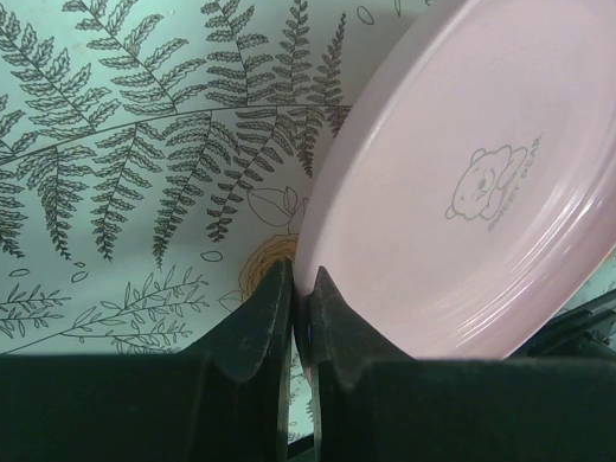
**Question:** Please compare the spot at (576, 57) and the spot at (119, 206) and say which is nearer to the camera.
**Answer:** spot at (119, 206)

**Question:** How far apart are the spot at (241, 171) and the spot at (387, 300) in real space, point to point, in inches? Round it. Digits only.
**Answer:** 3

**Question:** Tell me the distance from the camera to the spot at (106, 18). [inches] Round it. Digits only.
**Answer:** 5

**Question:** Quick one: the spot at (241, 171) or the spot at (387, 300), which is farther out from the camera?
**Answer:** spot at (387, 300)

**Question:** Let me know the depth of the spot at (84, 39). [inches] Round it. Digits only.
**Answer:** 5

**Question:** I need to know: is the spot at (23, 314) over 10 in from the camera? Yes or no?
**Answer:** no

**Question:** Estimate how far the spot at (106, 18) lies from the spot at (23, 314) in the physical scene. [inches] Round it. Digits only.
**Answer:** 4

